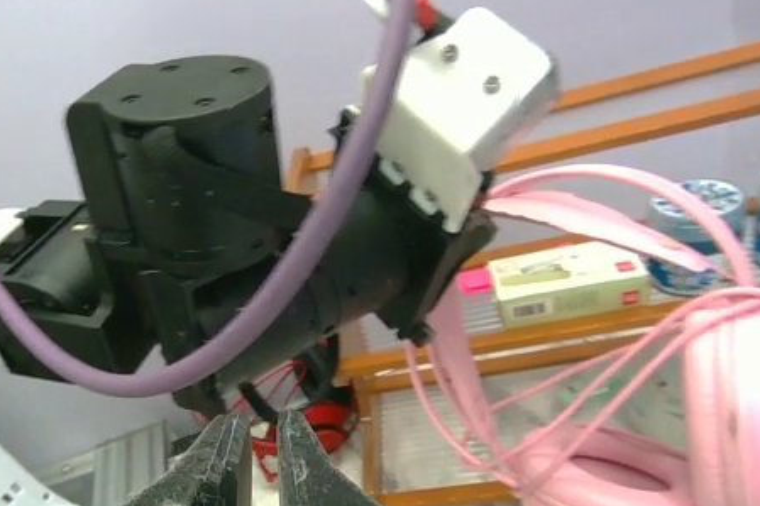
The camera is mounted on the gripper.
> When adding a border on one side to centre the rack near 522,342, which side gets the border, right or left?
right
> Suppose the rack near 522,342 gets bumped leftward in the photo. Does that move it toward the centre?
yes
